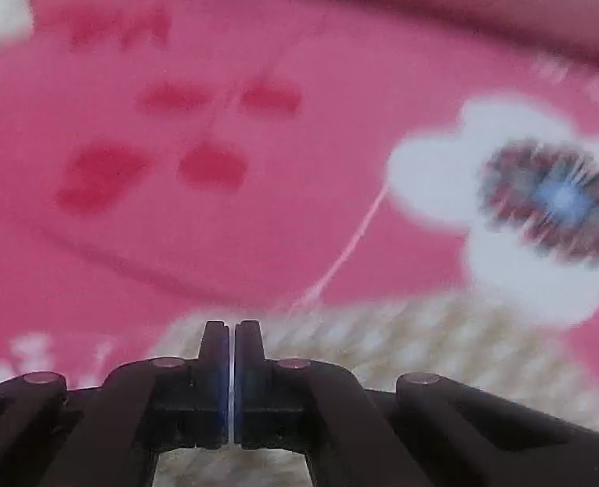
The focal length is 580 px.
Q: I'd like the distance from the camera to the spot at (x=261, y=199).
A: Approximately 35.7 cm.
Q: For the spot at (x=581, y=100) and the spot at (x=254, y=189), which is farther from the camera?
A: The spot at (x=581, y=100) is the more distant one.
Q: From the camera, how far is the spot at (x=12, y=438)?
A: Looks like 6.5 cm.
Q: Quick one: depth of the spot at (x=94, y=166)?
A: 34.9 cm from the camera.
Q: How far away does the spot at (x=568, y=335) sit from the point where this was shot?
A: That's 31.9 cm.
Q: Camera distance of the spot at (x=449, y=277)?
A: Roughly 33.8 cm from the viewpoint.
